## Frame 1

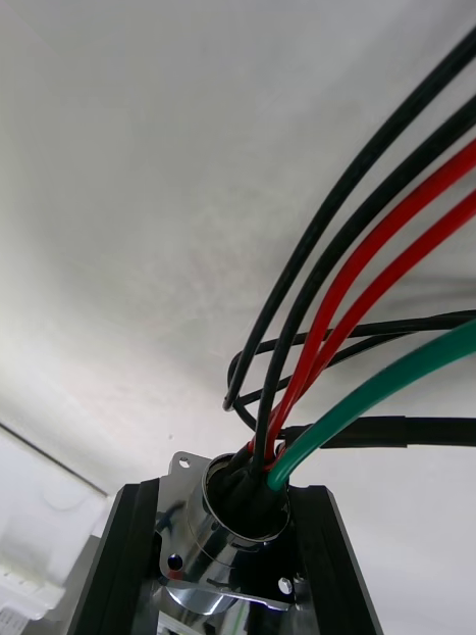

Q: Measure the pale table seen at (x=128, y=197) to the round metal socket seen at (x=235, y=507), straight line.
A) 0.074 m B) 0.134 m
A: A
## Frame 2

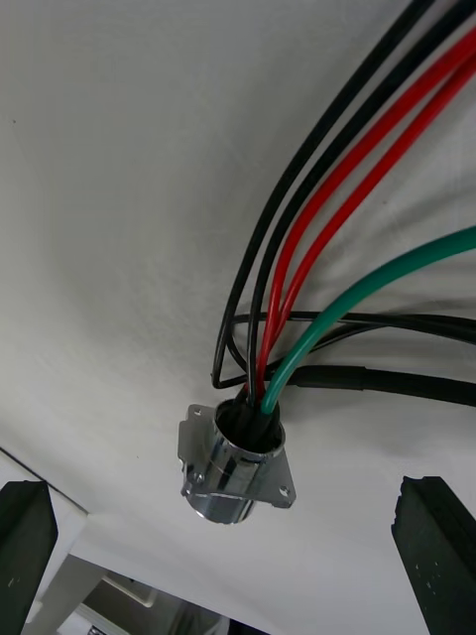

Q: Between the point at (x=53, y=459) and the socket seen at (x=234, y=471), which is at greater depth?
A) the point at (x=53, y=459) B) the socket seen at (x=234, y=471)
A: A
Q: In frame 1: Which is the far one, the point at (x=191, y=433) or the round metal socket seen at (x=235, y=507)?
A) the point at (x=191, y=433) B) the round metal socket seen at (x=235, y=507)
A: A
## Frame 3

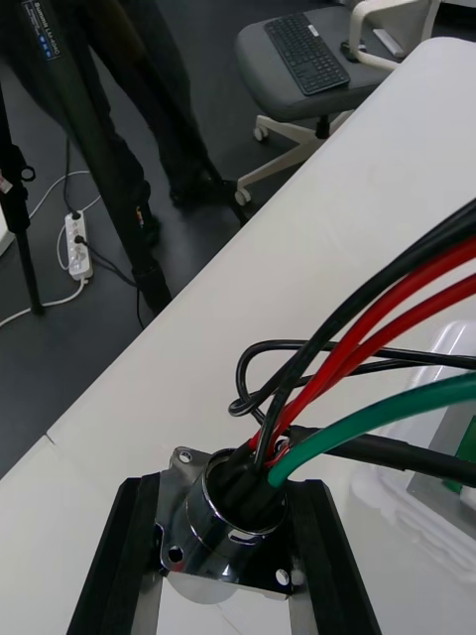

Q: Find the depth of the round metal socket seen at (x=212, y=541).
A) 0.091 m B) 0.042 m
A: A
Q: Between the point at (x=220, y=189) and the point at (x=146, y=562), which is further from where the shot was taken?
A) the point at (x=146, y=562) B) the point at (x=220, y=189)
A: B
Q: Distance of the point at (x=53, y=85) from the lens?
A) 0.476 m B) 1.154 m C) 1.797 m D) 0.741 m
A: A
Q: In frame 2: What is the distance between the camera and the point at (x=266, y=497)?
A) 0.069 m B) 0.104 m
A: B
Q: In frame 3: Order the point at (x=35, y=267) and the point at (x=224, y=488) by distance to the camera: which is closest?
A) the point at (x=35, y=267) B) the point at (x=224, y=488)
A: B
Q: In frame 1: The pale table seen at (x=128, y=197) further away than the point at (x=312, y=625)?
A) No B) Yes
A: B
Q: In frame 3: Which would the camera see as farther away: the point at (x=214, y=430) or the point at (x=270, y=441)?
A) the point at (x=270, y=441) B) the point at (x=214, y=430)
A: B
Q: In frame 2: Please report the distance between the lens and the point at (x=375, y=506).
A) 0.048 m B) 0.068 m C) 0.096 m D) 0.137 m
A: D
